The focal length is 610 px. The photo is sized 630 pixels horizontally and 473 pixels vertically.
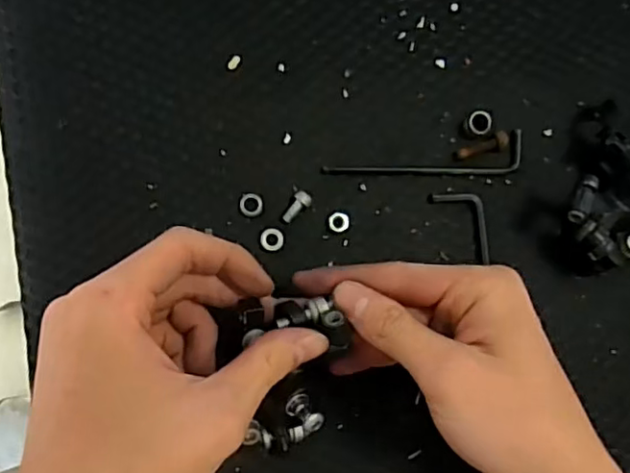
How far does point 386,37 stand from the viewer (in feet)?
1.113

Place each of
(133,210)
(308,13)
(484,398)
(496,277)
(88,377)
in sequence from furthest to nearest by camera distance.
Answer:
(308,13)
(133,210)
(496,277)
(484,398)
(88,377)

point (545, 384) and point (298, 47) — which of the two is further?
point (298, 47)

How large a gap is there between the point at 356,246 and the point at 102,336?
0.510ft

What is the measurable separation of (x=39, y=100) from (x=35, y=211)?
0.182 ft

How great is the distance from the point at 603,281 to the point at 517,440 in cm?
15.4

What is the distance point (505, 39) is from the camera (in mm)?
344

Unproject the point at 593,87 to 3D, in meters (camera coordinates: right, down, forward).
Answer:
(0.155, -0.082, 0.348)

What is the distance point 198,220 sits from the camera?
30.9 cm

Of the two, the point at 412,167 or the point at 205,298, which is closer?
the point at 205,298

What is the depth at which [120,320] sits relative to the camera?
0.675 ft

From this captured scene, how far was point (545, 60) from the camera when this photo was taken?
0.348m

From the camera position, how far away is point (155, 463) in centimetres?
19.8

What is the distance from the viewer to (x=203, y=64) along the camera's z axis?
0.321 m

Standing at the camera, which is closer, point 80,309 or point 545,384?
point 80,309

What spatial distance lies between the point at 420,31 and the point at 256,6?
8.9 cm

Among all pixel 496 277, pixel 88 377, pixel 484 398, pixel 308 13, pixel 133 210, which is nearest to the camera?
pixel 88 377

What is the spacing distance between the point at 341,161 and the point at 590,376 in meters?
0.178

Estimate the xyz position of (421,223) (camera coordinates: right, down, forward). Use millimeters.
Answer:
(57, -6, 330)

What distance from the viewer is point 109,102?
311 mm

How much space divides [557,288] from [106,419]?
0.815 feet

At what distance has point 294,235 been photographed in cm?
31.7

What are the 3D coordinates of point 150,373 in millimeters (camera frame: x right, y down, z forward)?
(-58, 48, 209)
